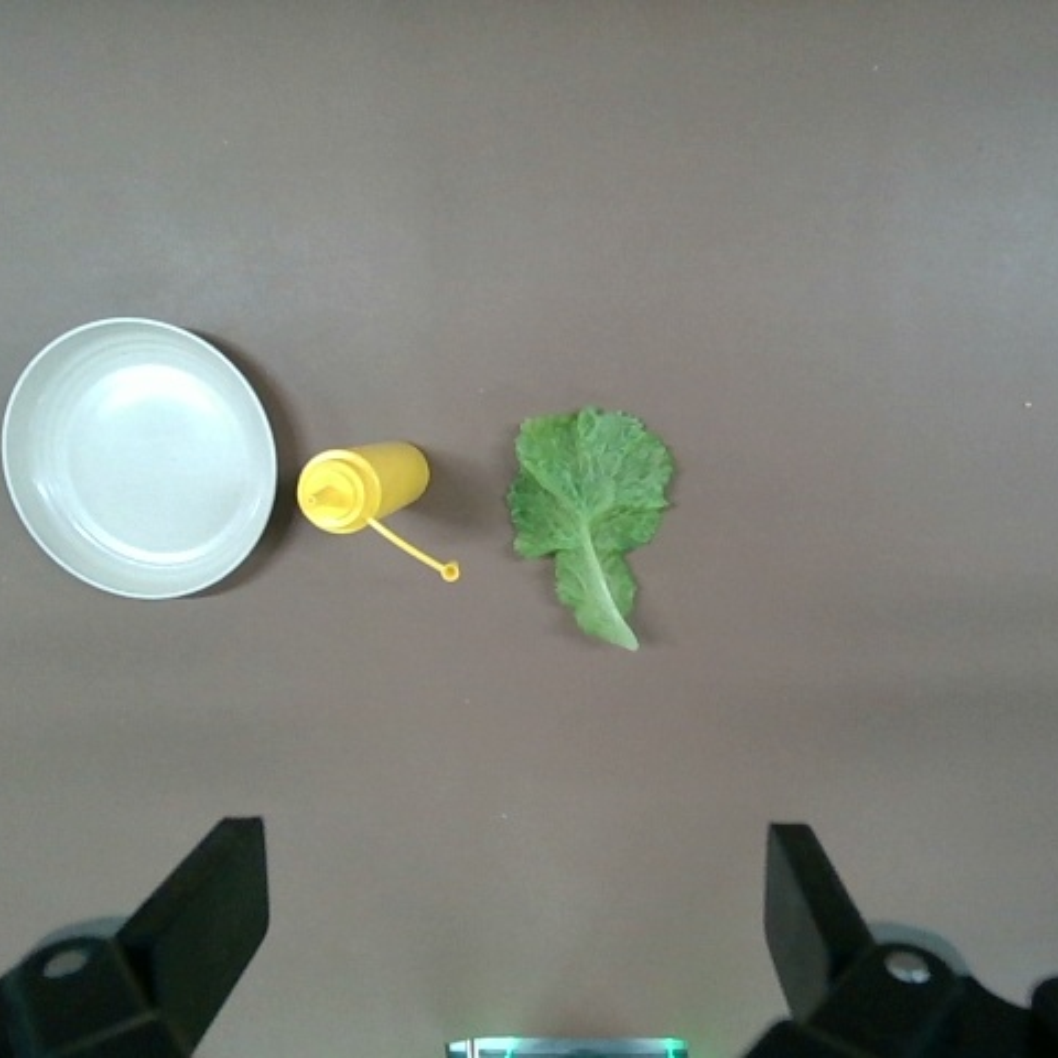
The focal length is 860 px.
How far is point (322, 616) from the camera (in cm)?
64.1
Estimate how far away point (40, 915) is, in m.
0.694
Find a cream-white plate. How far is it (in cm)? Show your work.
Position in the image: (137, 435)
Opposite edges: (38, 356), (242, 560)
Apparent span = √((242 - 38)² + (560 - 356)²) = 288 px
True span ≈ 20.0 cm
Depth = focal length · true span / apparent span = 860 · 20.0 / 288 = 59.7 cm
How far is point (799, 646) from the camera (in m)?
0.630
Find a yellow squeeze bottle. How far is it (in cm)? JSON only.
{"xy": [351, 486], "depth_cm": 47.3}
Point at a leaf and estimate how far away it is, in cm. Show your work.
Position in the image: (587, 501)
Opposite edges: (568, 604), (602, 411)
Apparent span = √((602 - 568)² + (604 - 411)²) = 196 px
True span ≈ 13.9 cm
Depth = focal length · true span / apparent span = 860 · 13.9 / 196 = 61.0 cm
